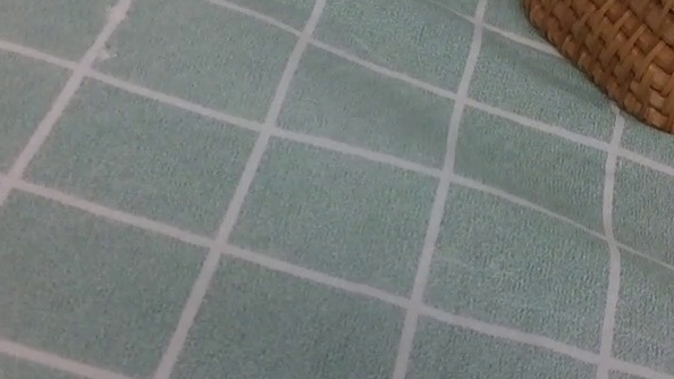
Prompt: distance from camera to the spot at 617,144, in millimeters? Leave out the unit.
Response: 295

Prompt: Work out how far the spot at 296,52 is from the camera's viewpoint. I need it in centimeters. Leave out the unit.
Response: 28.5

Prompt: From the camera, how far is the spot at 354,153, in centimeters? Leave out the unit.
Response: 26.5

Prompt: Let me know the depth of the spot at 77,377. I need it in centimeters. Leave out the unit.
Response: 20.8

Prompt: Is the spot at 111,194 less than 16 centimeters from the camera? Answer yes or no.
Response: no

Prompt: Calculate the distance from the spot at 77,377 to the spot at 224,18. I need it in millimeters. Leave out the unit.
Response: 117

